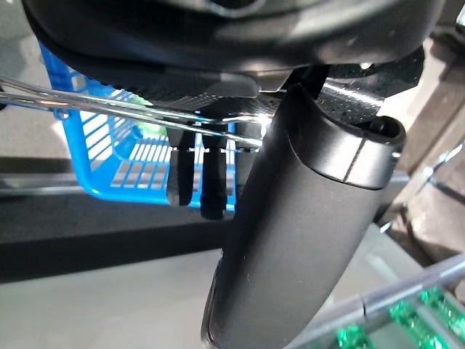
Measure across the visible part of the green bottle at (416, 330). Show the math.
Real span ~ 5.2 cm
Opposite edges: (410, 336), (425, 322)
Span in pixels = sqrt((425 - 410)**2 + (336 - 322)**2) = 21 px
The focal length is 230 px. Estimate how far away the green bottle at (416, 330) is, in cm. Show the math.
Depth = focal length * real span / span in pixels = 230 * 5.2 / 21 = 57.0 cm
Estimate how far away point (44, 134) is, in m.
0.58
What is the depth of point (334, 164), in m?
0.07
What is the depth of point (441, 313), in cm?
66.8
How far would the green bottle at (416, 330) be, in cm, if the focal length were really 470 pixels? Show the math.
Depth = focal length * real span / span in pixels = 470 * 5.2 / 21 = 116.4 cm
